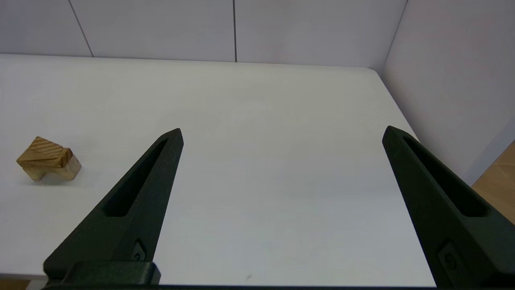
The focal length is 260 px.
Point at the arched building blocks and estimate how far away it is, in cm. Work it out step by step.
Pixel: (60, 171)
Edge pixels: (29, 146), (69, 180)
Apparent span = √((69 - 29)² + (180 - 146)²) = 52 px
True span ≈ 7.1 cm
Depth = focal length · true span / apparent span = 260 · 7.1 / 52 = 35.5 cm
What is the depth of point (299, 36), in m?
0.654
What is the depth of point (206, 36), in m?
0.659
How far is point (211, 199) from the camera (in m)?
0.365
